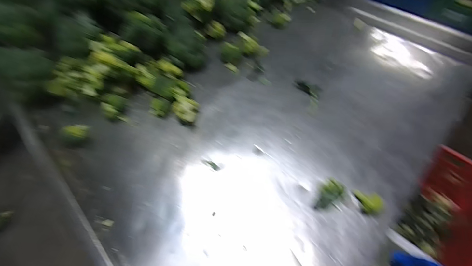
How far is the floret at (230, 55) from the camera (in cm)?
71.6
